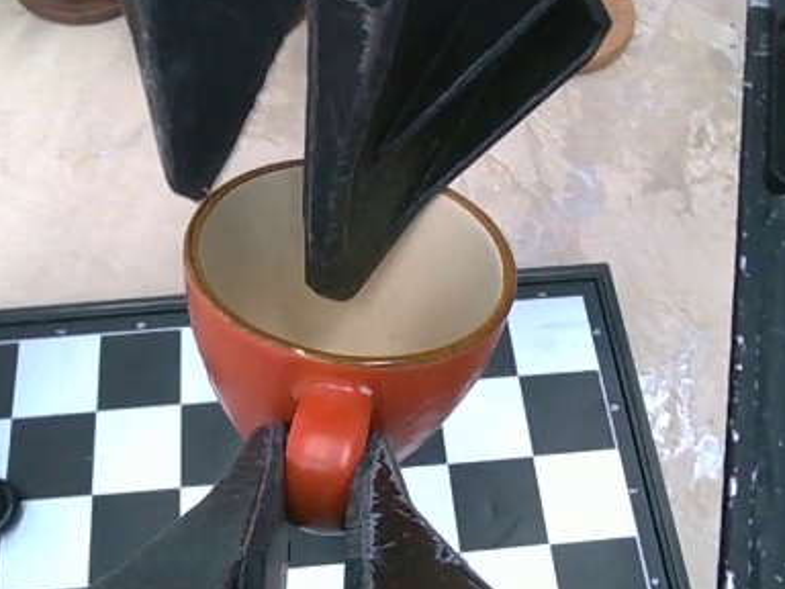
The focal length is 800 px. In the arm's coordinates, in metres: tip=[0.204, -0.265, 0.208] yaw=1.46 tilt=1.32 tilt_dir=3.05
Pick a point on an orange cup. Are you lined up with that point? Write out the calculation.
Orange cup: at (383, 360)
Where the gripper would land if lowered straight down: (322, 453)
Gap right in the picture: about 0.011 m
Gap up in the picture: about 0.010 m
Picture right, in the arm's axes = (cos(yaw), sin(yaw)) = (cos(1.46), sin(1.46)) = (0.111, 0.994)
Picture up, in the arm's axes = (-sin(yaw), cos(yaw)) = (-0.994, 0.111)
Move = gap right * picture right + gap up * picture up = 0.011 * (0.111, 0.994) + 0.010 * (-0.994, 0.111) = (-0.009, 0.012) m
Target = tip + move = (0.204, -0.265) + (-0.009, 0.012) = (0.195, -0.253) m
Distance to move = sqrt((-0.009)^2 + 0.012^2) = 0.015 m
Lined up (within 0.02 m)? 0.015 < 0.02, so yes
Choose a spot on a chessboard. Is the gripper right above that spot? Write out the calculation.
Chessboard: at (82, 405)
Where the gripper would land if lowered straight down: (322, 453)
Gap right in the picture: about -0.116 m
Gap up in the picture: about 0.075 m
Picture right, in the arm's axes = (cos(yaw), sin(yaw)) = (cos(1.46), sin(1.46)) = (0.111, 0.994)
Picture up, in the arm's axes = (-sin(yaw), cos(yaw)) = (-0.994, 0.111)
Move = gap right * picture right + gap up * picture up = -0.116 * (0.111, 0.994) + 0.075 * (-0.994, 0.111) = (-0.087, -0.107) m
Target = tip + move = (0.204, -0.265) + (-0.087, -0.107) = (0.117, -0.372) m
Distance to move = sqrt((-0.087)^2 + (-0.107)^2) = 0.138 m
Lined up (within 0.02 m)? 0.138 >= 0.02, so no
